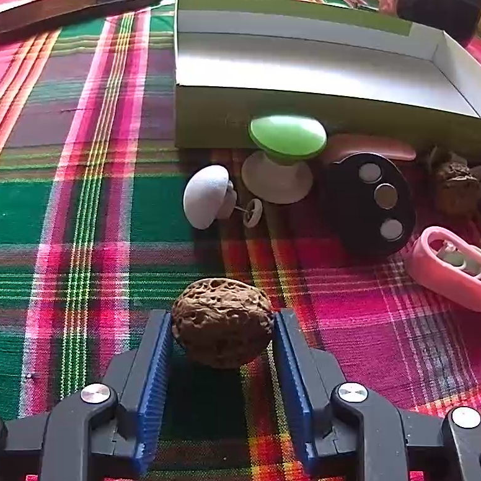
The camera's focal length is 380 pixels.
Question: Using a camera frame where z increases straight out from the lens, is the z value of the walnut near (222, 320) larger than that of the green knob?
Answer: no

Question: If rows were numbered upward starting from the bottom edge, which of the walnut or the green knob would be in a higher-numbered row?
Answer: the green knob

